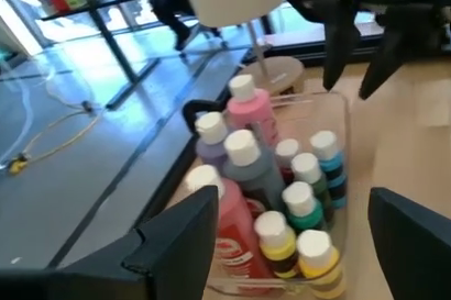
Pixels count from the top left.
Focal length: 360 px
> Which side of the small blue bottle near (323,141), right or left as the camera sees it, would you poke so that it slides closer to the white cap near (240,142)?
right
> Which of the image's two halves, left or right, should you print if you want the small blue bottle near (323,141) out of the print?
left
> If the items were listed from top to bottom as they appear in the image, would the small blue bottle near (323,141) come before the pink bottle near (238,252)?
yes
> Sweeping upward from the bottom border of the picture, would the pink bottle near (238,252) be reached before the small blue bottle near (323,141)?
yes
